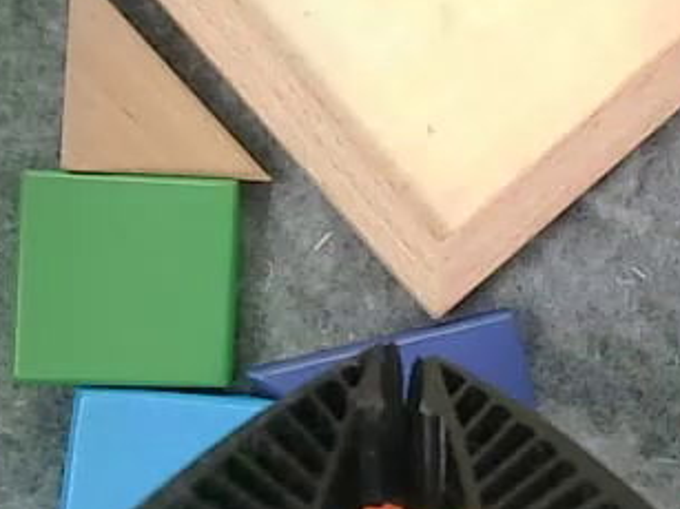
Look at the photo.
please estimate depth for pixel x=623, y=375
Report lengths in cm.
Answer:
Depth: 19.4 centimeters.
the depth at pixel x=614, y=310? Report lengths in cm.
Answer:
About 19.5 centimeters from the camera.
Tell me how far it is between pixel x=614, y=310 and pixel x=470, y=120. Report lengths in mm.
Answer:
Best guess: 47 millimeters.
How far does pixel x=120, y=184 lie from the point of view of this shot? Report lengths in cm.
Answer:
It's 18.4 centimeters away.
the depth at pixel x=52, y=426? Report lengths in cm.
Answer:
That's 19.1 centimeters.
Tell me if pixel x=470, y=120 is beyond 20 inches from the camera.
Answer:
Nope.
